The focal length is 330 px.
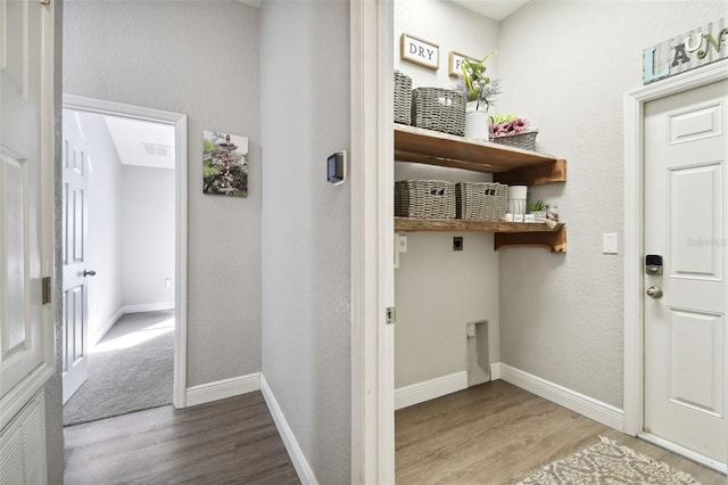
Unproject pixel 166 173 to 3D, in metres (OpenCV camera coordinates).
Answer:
(-3.31, -1.15, 5.50)

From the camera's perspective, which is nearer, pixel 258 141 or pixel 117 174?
pixel 258 141

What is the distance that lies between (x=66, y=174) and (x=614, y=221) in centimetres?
362

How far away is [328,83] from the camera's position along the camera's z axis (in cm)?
135

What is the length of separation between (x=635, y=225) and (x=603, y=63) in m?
1.07

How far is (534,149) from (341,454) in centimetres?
226

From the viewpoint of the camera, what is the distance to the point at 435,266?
7.94ft

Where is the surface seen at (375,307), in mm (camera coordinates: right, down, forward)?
(39, 215, 1077)

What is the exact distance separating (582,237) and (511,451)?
1.41 metres

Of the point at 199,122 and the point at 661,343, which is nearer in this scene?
the point at 661,343

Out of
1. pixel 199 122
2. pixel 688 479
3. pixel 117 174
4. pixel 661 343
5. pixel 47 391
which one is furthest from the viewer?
pixel 117 174

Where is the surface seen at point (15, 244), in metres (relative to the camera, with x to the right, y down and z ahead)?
(-0.95, 0.00, 0.89)

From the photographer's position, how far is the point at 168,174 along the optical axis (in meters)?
5.52

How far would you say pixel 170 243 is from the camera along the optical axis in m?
5.55

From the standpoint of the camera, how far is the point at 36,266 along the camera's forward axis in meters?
1.03

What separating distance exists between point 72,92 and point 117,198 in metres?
3.40

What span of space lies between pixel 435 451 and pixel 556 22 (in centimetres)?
296

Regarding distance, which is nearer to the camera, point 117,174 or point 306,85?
point 306,85

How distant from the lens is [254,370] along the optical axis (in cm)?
258

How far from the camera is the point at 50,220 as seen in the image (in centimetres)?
112

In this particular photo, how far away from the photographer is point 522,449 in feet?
6.00

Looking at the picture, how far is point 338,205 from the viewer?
1.27 metres

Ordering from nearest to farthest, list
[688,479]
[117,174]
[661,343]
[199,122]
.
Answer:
[688,479] → [661,343] → [199,122] → [117,174]
